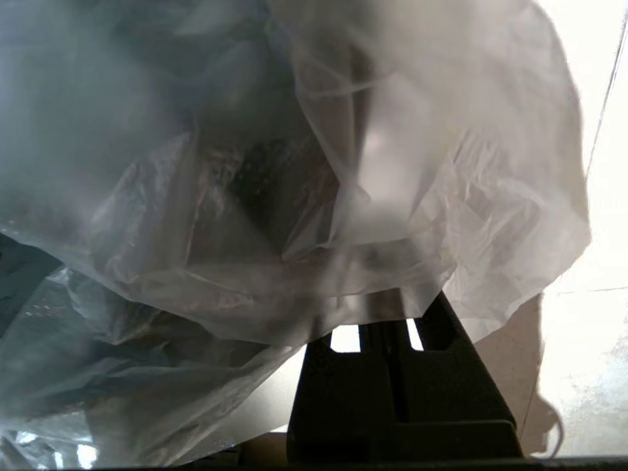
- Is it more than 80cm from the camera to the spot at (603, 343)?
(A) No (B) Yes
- (A)
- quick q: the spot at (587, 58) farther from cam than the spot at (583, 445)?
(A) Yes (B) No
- (B)
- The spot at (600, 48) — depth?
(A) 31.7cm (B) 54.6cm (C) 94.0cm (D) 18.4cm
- (A)
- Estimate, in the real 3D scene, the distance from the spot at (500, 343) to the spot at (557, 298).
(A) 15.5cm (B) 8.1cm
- (B)
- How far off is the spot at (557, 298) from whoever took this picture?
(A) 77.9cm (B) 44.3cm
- (B)
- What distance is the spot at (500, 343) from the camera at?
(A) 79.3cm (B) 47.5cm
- (B)
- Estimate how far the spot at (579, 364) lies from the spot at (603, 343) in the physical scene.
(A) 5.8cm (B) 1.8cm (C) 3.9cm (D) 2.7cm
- (C)
